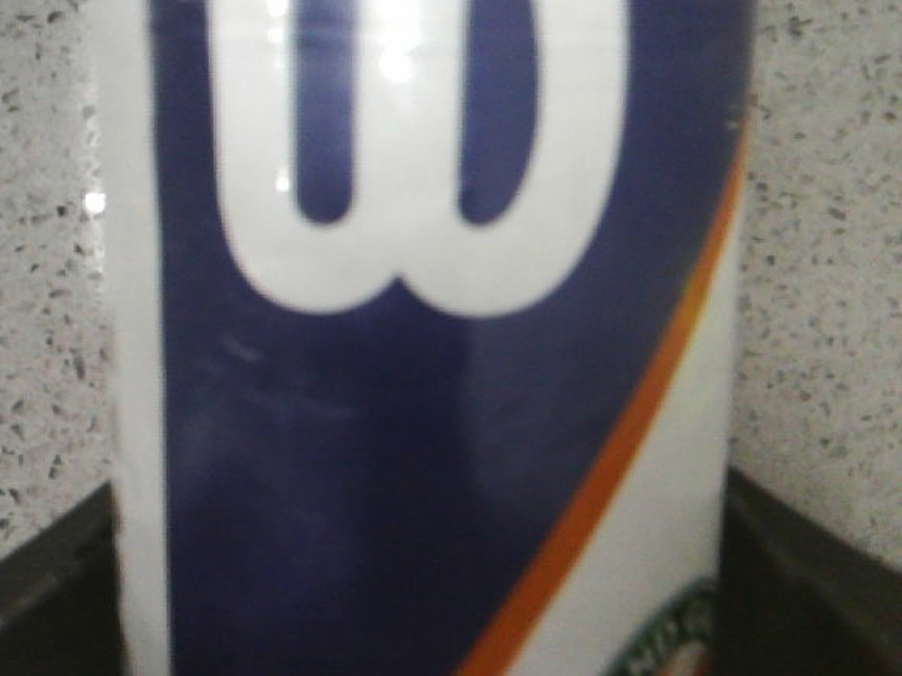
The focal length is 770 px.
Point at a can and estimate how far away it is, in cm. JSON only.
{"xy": [426, 172], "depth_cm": 7.0}
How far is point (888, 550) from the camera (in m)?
0.158
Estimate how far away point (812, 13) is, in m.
0.141
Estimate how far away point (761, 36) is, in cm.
14.0
